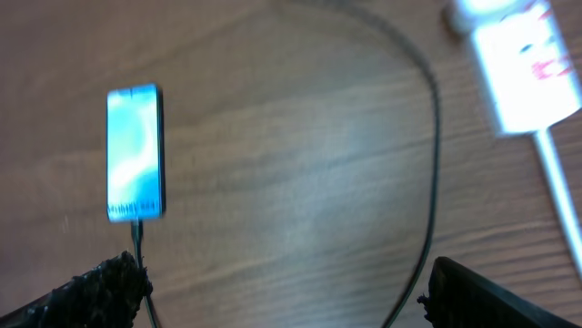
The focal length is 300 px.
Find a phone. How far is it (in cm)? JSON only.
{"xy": [136, 197], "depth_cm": 34.4}
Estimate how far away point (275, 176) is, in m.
0.320
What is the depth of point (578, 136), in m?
0.264
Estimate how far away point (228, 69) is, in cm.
34.8
